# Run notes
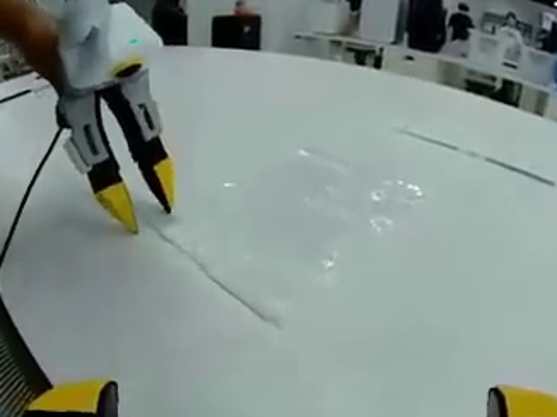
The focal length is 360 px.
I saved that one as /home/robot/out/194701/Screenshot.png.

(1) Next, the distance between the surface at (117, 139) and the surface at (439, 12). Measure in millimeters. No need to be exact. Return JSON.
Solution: {"value_mm": 2388}
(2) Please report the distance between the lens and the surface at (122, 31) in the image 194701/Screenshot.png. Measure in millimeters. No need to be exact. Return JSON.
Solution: {"value_mm": 222}
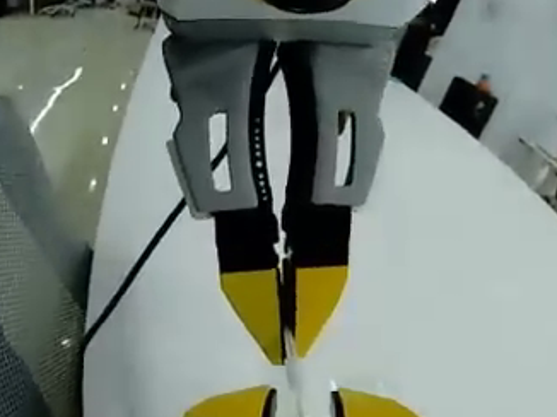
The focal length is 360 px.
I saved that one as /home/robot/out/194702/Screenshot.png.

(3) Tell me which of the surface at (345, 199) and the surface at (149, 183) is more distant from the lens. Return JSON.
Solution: {"value": "surface at (149, 183)"}
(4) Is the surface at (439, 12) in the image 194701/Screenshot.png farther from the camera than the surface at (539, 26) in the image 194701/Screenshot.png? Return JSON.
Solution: {"value": false}
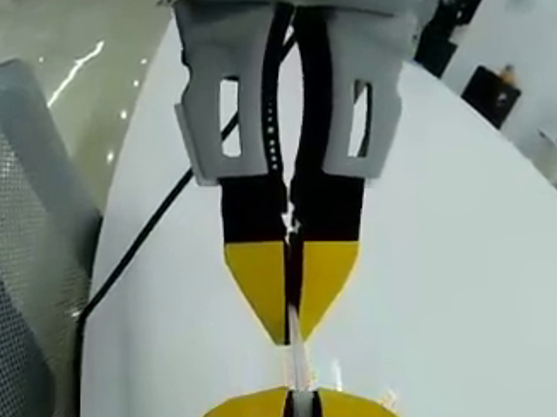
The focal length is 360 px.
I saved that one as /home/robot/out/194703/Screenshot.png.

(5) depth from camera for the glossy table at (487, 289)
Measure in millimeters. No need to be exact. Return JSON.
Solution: {"value_mm": 407}
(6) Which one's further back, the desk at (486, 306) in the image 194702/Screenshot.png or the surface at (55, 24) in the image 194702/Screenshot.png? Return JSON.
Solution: {"value": "surface at (55, 24) in the image 194702/Screenshot.png"}
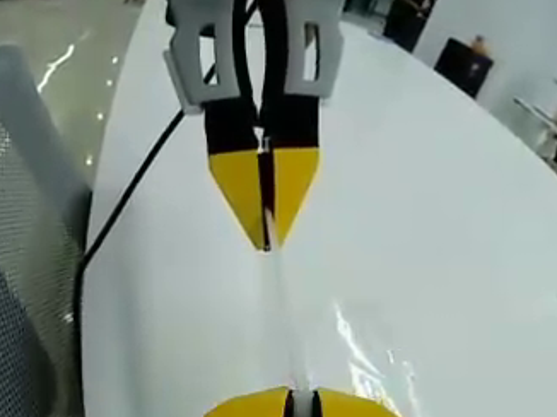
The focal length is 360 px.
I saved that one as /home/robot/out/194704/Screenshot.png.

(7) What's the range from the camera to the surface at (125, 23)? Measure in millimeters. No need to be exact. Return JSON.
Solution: {"value_mm": 3188}
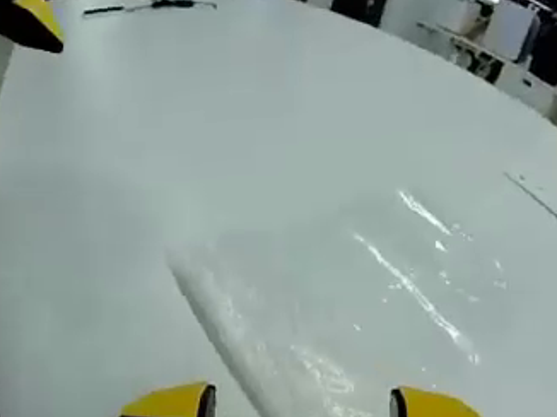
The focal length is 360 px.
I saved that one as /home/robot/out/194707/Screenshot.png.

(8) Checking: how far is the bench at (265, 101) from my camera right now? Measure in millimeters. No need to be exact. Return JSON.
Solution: {"value_mm": 454}
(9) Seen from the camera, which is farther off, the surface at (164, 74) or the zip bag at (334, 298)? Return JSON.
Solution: {"value": "surface at (164, 74)"}
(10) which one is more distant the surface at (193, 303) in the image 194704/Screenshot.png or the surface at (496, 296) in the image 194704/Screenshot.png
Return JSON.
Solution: {"value": "surface at (496, 296) in the image 194704/Screenshot.png"}
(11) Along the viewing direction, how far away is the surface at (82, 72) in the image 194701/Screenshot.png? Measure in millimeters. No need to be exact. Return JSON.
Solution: {"value_mm": 218}
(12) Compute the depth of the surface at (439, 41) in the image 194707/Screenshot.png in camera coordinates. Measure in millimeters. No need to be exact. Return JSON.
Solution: {"value_mm": 2375}
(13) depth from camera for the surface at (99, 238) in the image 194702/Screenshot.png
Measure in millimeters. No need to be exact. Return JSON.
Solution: {"value_mm": 309}
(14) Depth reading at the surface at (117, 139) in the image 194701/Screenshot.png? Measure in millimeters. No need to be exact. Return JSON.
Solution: {"value_mm": 496}
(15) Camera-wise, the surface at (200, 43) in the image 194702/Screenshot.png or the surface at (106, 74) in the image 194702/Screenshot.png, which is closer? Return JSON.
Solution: {"value": "surface at (200, 43) in the image 194702/Screenshot.png"}
